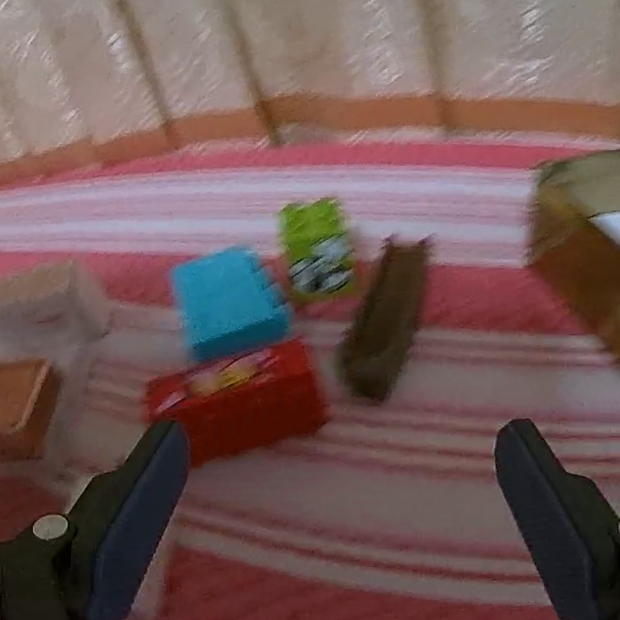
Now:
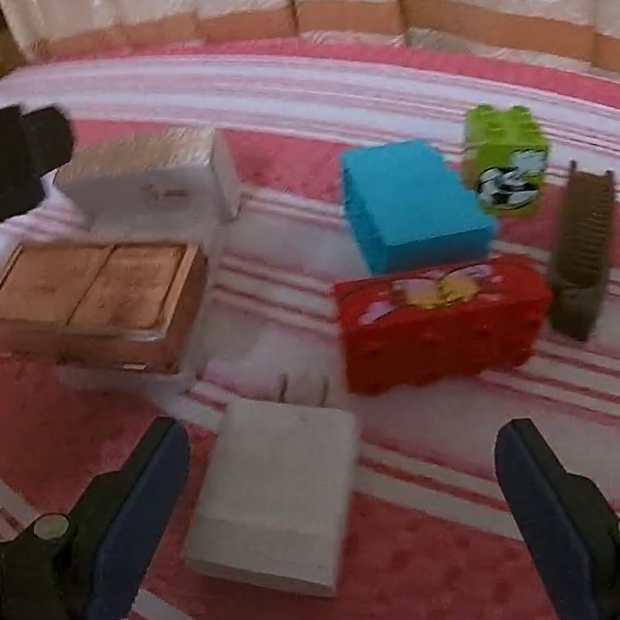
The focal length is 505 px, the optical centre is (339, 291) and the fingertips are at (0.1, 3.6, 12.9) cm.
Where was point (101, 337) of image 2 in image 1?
out of view
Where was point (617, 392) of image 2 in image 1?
[415, 443]
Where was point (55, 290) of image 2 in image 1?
out of view
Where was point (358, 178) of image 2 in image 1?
[181, 287]
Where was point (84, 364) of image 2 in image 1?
out of view
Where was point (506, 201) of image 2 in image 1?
[321, 286]
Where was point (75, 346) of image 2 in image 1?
out of view
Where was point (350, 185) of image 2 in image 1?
[178, 294]
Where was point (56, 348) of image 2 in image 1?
out of view
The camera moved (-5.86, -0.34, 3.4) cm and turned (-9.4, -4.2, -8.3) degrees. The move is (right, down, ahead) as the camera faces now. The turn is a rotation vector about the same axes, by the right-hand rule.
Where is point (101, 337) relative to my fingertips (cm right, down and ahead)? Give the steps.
Same point in image 1: out of view, so can't triangulate
Estimated depth ≈ 12.7 cm
Right of the camera ≈ -6.5 cm
Down from the camera ≈ 1.3 cm
Offset = (right, down, depth) - fingertips = (-6.5, 1.3, 12.7) - (0.1, 3.6, 12.9) = (-6.6, -2.3, -0.2) cm
Between the fingers? no
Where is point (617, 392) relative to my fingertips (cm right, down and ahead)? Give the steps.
Same point in image 1: (415, 443)
Lens distortion: too large to triangulate
Estimated depth ≈ 14.7 cm
Right of the camera ≈ 9.2 cm
Down from the camera ≈ 3.4 cm
Offset = (right, down, depth) - fingertips = (9.2, 3.4, 14.7) - (0.1, 3.6, 12.9) = (9.1, -0.2, 1.8) cm
Between the fingers? no
